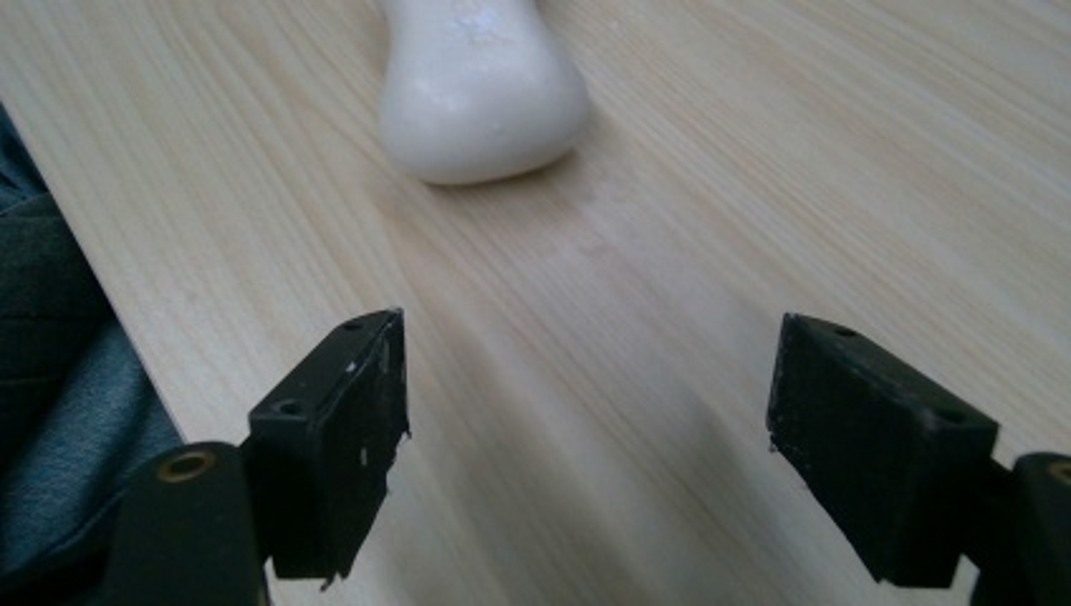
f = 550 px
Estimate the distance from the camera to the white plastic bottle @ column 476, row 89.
12.5 centimetres

